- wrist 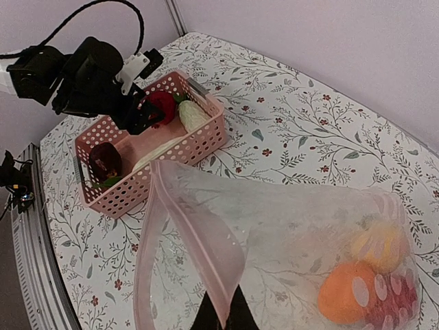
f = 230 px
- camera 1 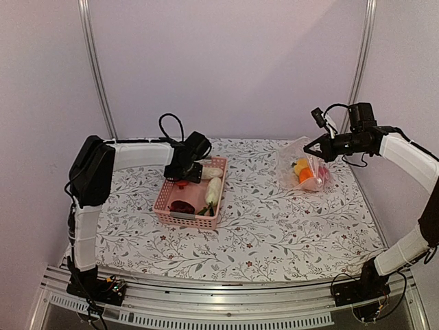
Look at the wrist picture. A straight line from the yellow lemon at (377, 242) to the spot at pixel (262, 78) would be 17.1 in long.
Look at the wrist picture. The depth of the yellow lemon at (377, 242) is 9.7 in.
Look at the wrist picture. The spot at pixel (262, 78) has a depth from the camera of 21.1 in.
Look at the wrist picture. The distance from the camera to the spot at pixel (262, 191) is 14.5 in.
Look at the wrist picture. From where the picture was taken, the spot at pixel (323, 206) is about 13.0 in away.
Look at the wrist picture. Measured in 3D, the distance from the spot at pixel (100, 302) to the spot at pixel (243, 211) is 11.6 in.
